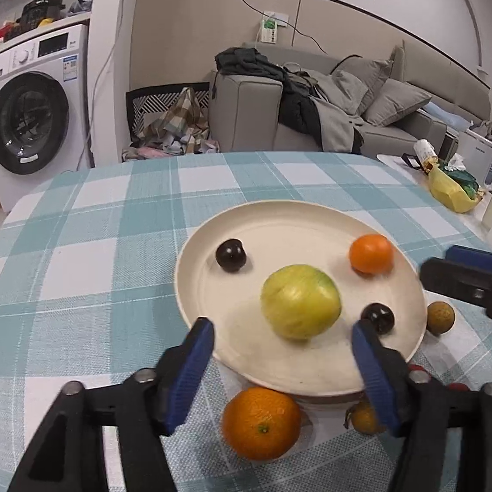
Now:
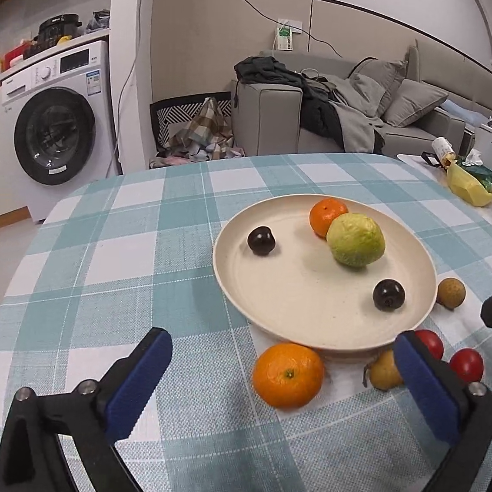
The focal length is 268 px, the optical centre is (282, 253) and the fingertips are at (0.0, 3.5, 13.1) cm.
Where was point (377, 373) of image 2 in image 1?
[361, 417]
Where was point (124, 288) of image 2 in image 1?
[81, 307]
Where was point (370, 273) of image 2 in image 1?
[355, 294]
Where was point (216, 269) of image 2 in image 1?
[178, 290]
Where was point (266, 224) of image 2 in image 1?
[236, 235]
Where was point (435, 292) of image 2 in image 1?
[425, 319]
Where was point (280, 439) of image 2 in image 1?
[256, 487]
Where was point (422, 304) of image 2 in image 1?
[412, 333]
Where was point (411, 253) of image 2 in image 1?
[398, 271]
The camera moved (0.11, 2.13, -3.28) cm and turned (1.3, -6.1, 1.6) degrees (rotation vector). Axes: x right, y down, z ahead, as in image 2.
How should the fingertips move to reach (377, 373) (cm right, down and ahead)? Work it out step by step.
In image 1: (361, 417)
Lens distortion: too large to triangulate
Depth by eye: about 16.5 cm
Right of the camera: about 6.6 cm
Down from the camera: about 8.4 cm
Offset = (right, down, depth) - fingertips = (6.6, 8.4, 16.5) - (0.0, 3.5, 13.1) = (6.6, 4.9, 3.4) cm
Would the fingertips close on that exact spot? no
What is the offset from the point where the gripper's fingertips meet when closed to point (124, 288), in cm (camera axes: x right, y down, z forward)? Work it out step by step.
In image 1: (81, 307)
Lens distortion: too large to triangulate
Depth by eye: about 22.9 cm
Right of the camera: about -15.5 cm
Down from the camera: about 3.4 cm
Offset = (right, down, depth) - fingertips = (-15.5, 3.4, 22.9) - (0.0, 3.5, 13.1) = (-15.5, -0.1, 9.8) cm
Would the fingertips close on that exact spot? no
